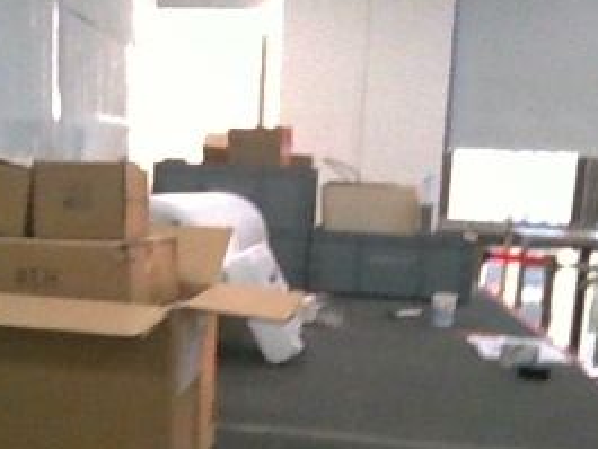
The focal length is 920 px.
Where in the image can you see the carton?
[23,366]

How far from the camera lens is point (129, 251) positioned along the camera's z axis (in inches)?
43.46

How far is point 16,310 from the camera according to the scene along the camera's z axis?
1.035 m

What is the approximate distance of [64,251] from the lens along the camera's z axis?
111.6 centimetres

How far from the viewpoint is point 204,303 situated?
1106mm
